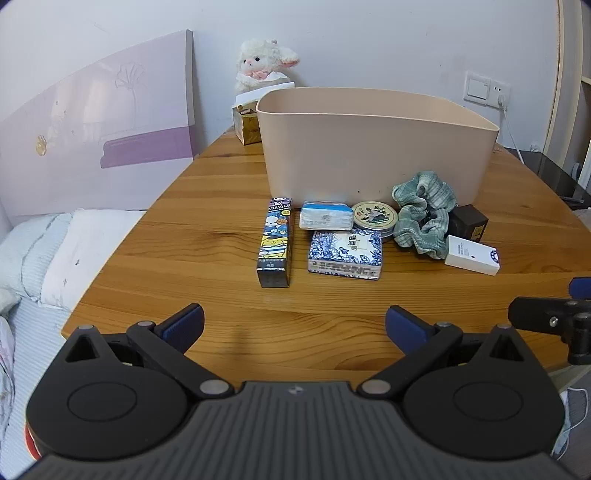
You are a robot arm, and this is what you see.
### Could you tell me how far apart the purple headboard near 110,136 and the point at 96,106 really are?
0.13 meters.

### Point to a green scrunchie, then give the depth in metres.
425,213, 0.26 meters

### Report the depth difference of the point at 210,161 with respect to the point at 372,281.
0.24 meters.

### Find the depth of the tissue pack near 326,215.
0.25 meters.

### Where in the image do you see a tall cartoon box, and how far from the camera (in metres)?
277,242, 0.24 meters

